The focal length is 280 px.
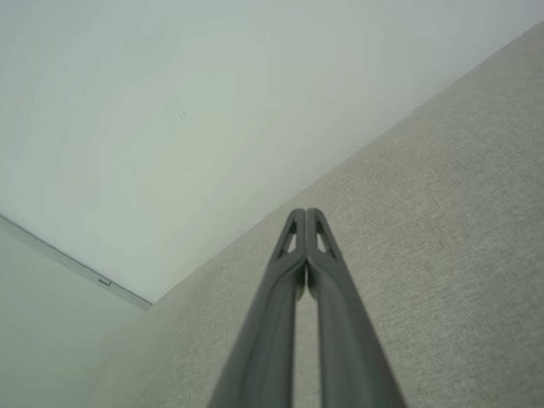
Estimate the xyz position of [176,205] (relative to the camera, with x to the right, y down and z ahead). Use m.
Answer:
(-0.257, 0.005, 0.788)

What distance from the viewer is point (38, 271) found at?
2.937ft

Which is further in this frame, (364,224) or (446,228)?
(364,224)

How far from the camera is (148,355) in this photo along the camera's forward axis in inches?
19.01

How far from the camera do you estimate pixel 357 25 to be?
496 mm

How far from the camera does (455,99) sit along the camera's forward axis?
13.18 inches

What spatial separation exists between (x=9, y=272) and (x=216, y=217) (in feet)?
2.04

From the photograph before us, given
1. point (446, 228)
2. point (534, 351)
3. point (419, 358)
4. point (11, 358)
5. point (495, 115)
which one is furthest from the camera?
point (11, 358)

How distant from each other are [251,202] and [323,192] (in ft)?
1.15

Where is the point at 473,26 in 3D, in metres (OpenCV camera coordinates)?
(0.370, -0.328, 0.462)

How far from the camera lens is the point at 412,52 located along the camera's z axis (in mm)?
501

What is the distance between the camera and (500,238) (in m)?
0.18

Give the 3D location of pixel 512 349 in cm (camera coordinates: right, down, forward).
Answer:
(13.2, 8.1, 13.7)

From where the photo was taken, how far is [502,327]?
0.479 ft

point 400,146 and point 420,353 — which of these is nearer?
point 420,353

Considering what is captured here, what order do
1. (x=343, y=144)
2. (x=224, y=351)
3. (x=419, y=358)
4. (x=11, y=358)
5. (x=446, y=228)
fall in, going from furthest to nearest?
(x=11, y=358)
(x=343, y=144)
(x=224, y=351)
(x=446, y=228)
(x=419, y=358)

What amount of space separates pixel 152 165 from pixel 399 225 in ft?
2.12

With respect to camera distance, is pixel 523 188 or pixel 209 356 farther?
pixel 209 356

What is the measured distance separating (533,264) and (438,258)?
0.194 ft

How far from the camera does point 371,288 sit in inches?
8.97

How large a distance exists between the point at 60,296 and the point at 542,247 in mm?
1132

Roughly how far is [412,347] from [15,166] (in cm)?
101.6

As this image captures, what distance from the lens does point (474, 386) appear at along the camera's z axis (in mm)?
140
